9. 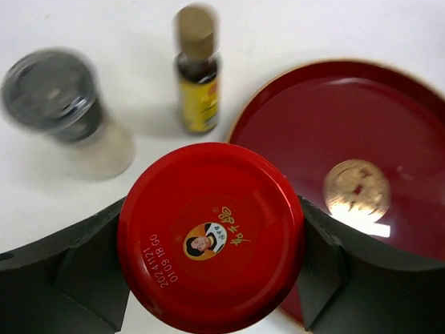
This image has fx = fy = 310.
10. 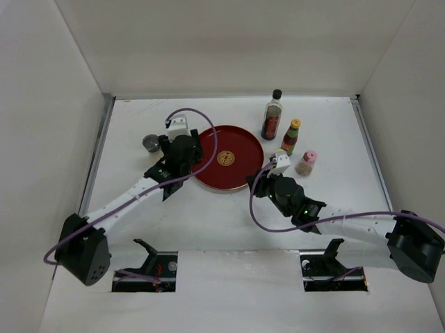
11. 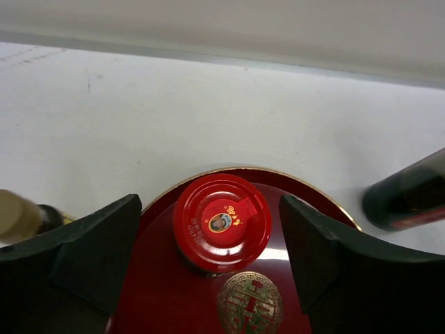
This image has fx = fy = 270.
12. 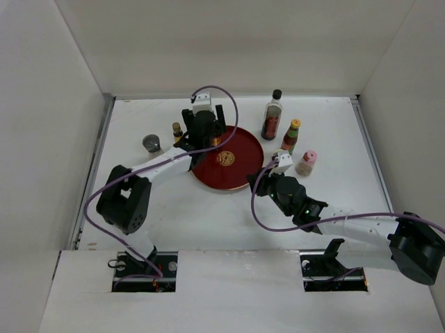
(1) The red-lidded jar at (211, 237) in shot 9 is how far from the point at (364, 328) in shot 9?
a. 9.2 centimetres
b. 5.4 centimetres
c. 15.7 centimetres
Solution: b.
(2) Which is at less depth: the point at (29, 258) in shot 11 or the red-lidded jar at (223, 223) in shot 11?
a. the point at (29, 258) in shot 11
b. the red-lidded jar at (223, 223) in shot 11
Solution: a.
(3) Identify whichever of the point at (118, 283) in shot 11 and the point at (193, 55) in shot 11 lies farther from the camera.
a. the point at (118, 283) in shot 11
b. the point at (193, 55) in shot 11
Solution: b.
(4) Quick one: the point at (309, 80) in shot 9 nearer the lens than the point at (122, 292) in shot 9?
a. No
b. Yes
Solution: a.
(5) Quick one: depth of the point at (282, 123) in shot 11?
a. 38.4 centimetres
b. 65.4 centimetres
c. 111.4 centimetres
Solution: a.
